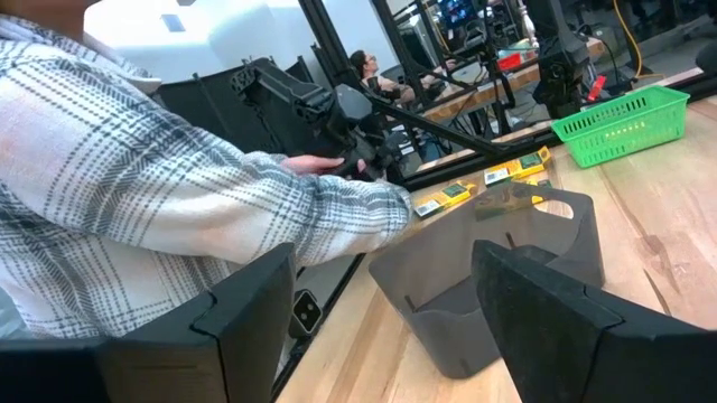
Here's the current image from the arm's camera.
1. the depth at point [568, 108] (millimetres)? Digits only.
634
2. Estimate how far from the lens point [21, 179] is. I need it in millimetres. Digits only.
307
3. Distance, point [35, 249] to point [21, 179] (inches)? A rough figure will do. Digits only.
3
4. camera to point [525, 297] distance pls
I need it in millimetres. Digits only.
82
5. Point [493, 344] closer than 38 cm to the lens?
yes
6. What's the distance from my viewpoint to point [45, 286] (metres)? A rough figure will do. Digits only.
0.37
